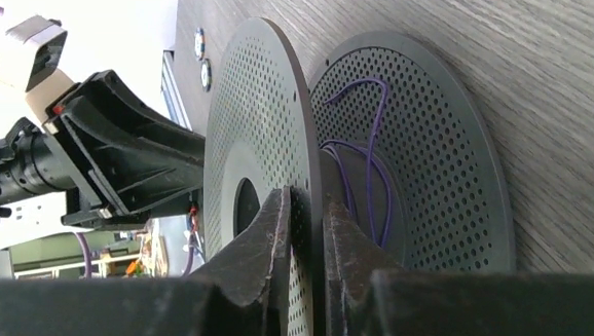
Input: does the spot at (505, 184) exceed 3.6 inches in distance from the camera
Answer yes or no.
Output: yes
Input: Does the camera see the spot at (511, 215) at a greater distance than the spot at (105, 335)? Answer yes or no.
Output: yes
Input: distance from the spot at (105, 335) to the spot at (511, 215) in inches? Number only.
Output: 6.0
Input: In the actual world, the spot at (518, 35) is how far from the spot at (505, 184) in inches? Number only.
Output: 2.1
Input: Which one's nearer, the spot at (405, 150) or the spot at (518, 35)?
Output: spot at (518, 35)
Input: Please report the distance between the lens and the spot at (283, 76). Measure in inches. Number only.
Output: 5.7
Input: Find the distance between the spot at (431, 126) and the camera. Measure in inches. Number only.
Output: 7.4
